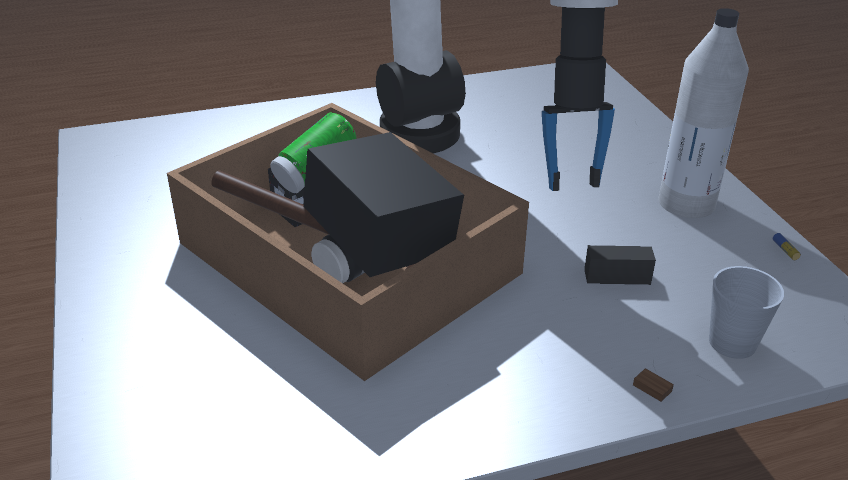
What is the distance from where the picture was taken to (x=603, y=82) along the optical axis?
1.12 m

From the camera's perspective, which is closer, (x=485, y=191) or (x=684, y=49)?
(x=485, y=191)

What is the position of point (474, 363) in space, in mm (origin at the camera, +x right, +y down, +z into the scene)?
(63, 153, 1107)

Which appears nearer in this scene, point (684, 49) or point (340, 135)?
point (340, 135)

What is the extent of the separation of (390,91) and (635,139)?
43.9cm

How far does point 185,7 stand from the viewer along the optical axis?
13.506 feet

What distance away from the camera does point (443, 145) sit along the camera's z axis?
1.52 m

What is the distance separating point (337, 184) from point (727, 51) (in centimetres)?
57.0

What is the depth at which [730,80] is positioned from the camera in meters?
1.24

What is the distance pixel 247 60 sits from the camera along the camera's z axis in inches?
143.98

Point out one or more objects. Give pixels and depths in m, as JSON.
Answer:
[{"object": "battery", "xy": [786, 246], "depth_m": 1.291}, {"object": "box", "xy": [380, 201], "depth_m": 1.075}]

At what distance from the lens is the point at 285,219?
135.1 centimetres

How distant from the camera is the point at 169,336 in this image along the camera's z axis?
1143 millimetres

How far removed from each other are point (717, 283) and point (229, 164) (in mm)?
693

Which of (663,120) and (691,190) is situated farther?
(663,120)

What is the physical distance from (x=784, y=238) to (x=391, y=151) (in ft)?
1.95

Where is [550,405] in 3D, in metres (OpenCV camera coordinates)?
(0.149, 0.195, 1.051)

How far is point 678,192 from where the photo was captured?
53.31 inches
